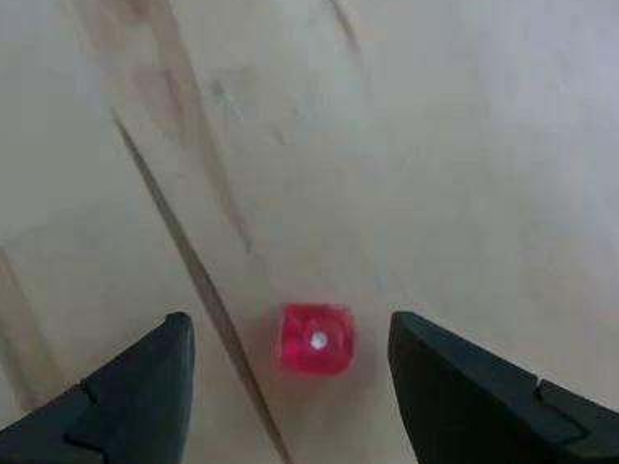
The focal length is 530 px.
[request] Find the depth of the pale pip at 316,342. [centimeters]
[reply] 10.8
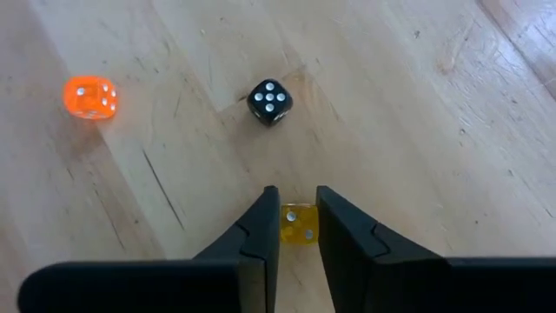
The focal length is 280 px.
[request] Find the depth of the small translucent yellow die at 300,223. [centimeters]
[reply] 10.2
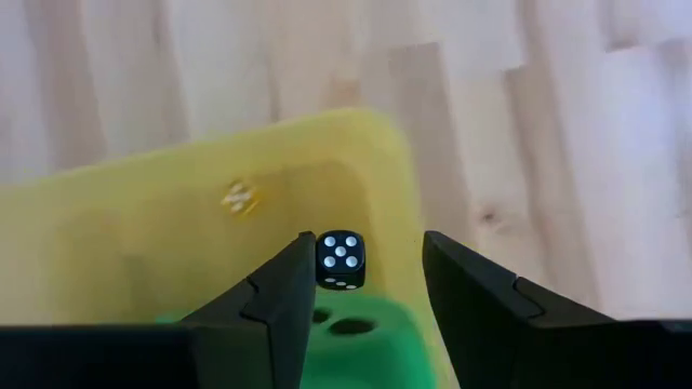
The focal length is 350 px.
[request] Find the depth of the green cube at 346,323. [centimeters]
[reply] 16.6
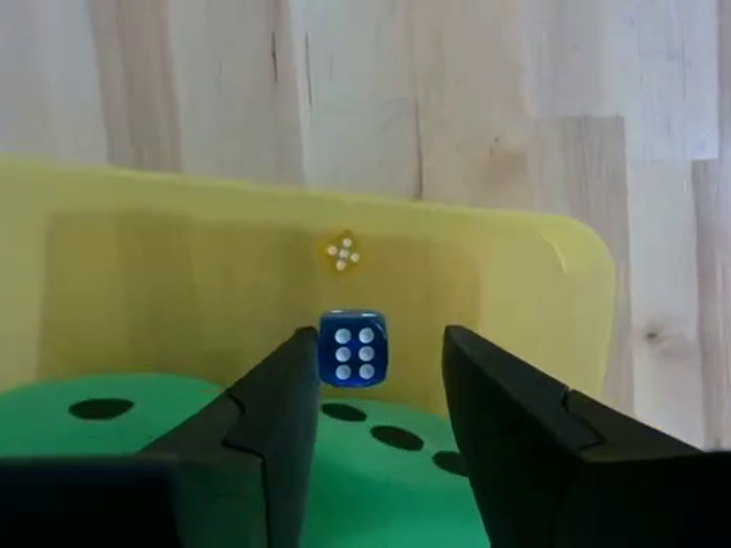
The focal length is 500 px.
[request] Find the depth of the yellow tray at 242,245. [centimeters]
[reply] 18.7
